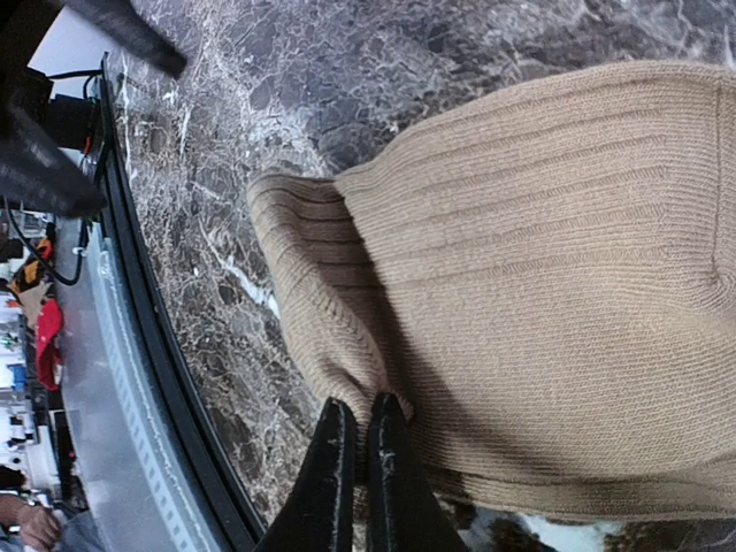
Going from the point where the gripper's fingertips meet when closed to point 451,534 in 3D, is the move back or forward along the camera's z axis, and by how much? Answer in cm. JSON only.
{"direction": "back", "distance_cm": 4.0}

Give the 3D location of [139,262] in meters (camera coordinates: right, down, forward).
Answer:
(-0.148, -0.010, 0.241)

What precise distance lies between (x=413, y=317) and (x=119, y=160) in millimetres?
332

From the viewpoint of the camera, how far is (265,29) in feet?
0.511

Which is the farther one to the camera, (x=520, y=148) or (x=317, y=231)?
(x=317, y=231)

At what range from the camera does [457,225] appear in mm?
81

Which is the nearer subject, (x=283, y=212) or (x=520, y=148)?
(x=520, y=148)

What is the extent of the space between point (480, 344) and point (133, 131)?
31.9cm

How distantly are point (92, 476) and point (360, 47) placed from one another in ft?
1.811

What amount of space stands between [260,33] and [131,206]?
0.172m

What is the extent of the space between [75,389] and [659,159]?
0.595 metres

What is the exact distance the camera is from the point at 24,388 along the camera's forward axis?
208.8cm

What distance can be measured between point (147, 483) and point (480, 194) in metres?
0.285

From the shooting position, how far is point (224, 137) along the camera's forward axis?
170 mm

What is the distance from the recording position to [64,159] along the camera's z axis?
75mm

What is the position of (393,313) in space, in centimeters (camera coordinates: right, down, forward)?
(0.9, 0.8, 9.2)

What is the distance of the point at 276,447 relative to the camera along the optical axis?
137 mm

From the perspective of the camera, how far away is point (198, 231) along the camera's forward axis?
18.1 cm

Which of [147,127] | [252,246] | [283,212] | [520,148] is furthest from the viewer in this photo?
[147,127]

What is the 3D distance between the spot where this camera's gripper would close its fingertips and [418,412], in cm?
1.4

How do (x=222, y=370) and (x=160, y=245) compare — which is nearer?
(x=222, y=370)

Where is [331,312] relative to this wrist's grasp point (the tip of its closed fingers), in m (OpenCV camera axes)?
(-0.007, -0.022, 0.006)

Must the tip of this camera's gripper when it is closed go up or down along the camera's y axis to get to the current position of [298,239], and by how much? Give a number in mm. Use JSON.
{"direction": "up", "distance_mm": 39}

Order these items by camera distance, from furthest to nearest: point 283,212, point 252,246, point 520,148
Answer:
point 252,246 → point 283,212 → point 520,148

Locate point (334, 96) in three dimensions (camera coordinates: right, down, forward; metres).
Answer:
(-0.008, -0.061, 0.123)

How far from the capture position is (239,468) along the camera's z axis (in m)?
0.155

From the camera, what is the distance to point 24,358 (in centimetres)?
223.9
